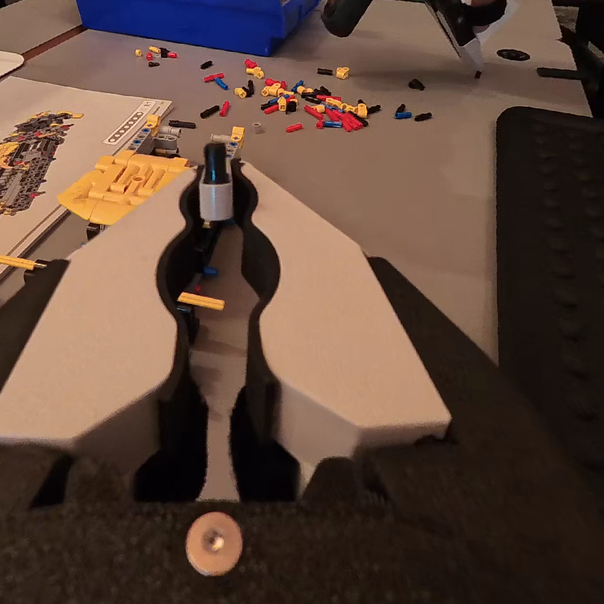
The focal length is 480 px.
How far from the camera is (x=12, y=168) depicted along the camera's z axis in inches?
12.90

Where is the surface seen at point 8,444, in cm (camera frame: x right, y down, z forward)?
(-3.9, 1.9, 6.2)

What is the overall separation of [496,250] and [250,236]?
10.16 inches

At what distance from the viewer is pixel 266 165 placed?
0.366m

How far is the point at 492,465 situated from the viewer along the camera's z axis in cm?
7.1

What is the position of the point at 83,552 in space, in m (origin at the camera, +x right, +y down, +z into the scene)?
(-0.023, 0.025, 0.052)

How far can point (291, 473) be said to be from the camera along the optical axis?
219mm

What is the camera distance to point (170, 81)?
45.3cm

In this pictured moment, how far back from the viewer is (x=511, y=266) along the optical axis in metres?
0.297

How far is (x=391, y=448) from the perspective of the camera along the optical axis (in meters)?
0.071

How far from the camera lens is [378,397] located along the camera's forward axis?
0.075m

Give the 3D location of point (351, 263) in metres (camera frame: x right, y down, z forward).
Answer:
(0.009, -0.009, 0.098)

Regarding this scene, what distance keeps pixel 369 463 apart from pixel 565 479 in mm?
24

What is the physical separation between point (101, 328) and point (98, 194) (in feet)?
0.565

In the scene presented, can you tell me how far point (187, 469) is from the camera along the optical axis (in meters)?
0.212
